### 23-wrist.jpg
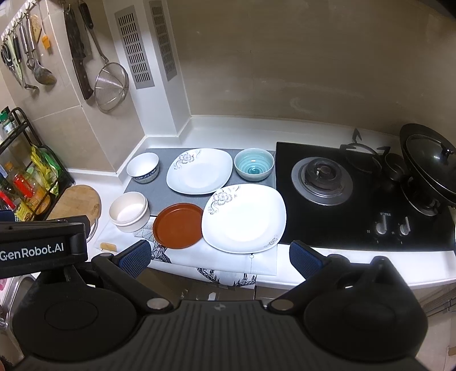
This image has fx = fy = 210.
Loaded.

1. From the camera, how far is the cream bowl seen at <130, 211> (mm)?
616 millimeters
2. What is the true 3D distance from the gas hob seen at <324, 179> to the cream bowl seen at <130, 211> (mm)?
593 millimeters
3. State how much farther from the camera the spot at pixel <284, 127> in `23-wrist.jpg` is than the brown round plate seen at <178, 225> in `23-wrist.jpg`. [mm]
218 millimeters
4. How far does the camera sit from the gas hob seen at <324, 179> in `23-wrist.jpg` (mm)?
578 millimeters
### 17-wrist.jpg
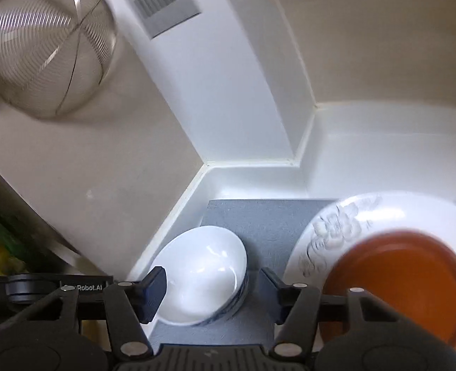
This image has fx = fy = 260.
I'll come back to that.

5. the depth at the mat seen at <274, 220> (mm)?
327 millimeters
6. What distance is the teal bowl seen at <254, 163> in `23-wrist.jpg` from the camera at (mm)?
682 millimeters
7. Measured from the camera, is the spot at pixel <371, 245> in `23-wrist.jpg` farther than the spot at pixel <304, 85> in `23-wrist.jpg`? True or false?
false
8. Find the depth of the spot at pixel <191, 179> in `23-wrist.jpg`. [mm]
671 millimeters
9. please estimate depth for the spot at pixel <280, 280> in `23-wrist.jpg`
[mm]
448 millimeters
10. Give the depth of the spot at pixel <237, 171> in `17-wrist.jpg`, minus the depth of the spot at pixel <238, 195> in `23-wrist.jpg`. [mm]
-232 millimeters
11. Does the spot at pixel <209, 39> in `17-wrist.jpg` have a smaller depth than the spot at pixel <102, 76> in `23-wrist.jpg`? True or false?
true
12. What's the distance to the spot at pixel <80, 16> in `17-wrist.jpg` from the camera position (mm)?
181 millimeters
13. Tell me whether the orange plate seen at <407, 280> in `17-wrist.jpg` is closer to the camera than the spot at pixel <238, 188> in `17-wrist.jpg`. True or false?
true
